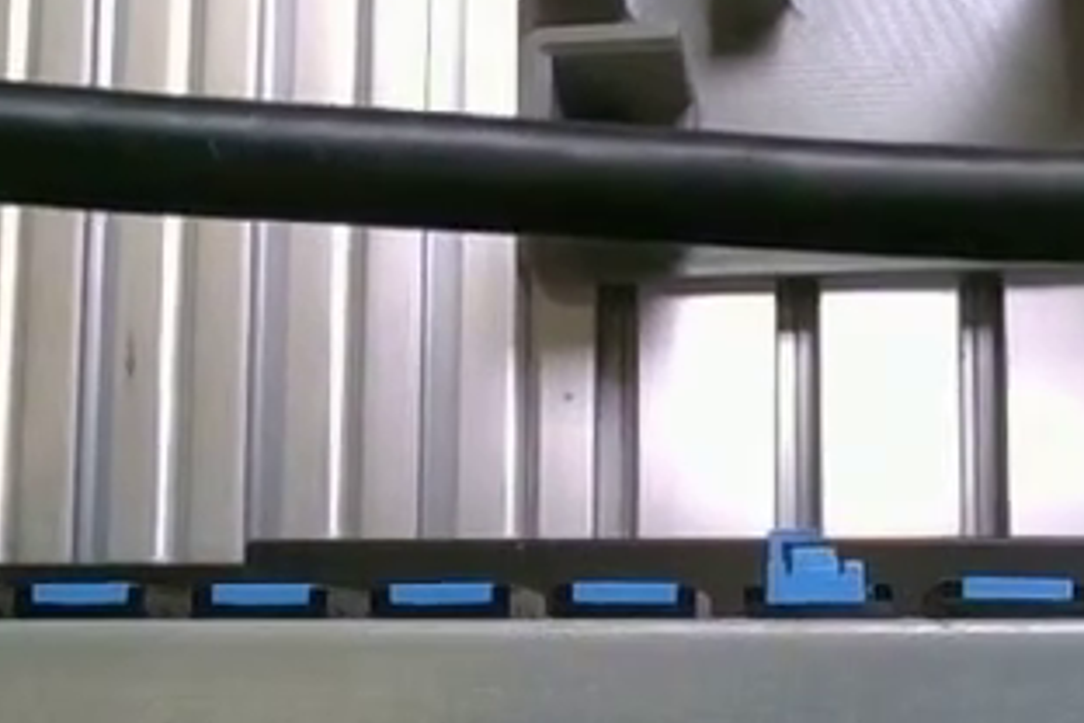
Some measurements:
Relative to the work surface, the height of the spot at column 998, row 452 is 0.000 m.
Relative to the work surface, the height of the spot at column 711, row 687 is 0.171 m.
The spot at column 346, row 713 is 0.171 m above the work surface.
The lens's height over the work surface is 0.292 m.
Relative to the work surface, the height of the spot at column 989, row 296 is 0.000 m.
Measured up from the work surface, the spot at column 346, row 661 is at 0.171 m.
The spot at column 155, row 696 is 0.171 m above the work surface.
